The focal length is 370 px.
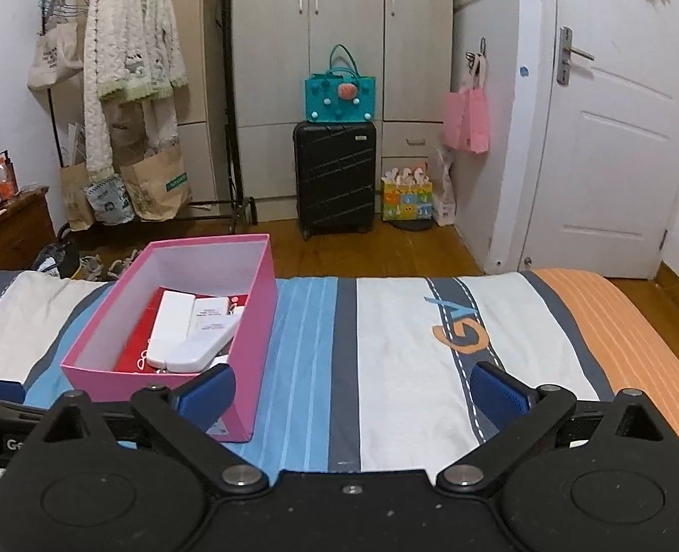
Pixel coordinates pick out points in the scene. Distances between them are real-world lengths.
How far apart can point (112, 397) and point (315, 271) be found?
1198mm

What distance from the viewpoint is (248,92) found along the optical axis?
1539 millimetres

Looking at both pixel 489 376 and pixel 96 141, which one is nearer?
pixel 489 376

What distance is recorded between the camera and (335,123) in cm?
151.9

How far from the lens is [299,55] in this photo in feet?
4.867

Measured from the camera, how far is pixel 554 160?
119.6 centimetres

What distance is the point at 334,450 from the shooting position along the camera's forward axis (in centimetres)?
35.3

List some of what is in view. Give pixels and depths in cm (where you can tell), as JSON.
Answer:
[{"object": "orange band", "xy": [633, 360]}, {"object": "box", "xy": [257, 335], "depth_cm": 44.0}, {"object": "black suitcase", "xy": [336, 178], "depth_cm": 161.5}, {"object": "striped bedspread", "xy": [407, 325], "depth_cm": 52.4}, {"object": "white door", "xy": [618, 134], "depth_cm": 109.7}, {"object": "clothes rack", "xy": [52, 119], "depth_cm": 133.7}]

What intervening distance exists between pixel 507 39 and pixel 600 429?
4.743 feet

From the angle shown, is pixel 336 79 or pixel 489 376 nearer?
pixel 489 376

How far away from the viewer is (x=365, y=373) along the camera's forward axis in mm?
448

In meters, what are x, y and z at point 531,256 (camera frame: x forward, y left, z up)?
(1.411, -0.795, 0.085)

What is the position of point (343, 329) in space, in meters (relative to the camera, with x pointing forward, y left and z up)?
(0.522, -0.005, -0.076)

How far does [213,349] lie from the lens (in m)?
0.413

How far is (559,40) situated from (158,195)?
1.717m

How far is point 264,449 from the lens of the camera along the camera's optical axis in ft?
1.162

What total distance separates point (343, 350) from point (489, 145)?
120.8cm
